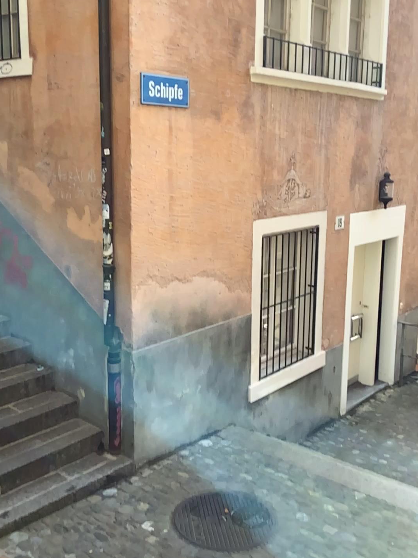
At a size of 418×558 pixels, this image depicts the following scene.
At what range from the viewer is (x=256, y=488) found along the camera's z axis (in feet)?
15.2

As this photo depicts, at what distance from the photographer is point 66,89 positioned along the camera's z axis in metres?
4.62

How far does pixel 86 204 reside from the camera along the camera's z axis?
4686 millimetres

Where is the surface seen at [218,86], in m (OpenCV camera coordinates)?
(0.07, -1.54, 4.92)

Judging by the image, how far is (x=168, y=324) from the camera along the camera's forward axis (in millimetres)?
4961

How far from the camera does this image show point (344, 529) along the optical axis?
4.17 metres

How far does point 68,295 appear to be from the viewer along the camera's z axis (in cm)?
497

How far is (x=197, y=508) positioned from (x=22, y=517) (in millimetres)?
1165

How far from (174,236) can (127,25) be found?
1.57 m

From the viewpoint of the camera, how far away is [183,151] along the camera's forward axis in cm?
476

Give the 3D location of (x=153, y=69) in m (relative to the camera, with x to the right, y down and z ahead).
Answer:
(-0.40, -1.53, 4.49)

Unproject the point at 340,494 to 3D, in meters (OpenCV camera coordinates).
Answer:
(0.96, 1.56, 4.58)

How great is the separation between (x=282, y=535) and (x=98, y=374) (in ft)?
6.07

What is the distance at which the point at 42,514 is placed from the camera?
419 cm

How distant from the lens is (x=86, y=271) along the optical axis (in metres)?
4.82
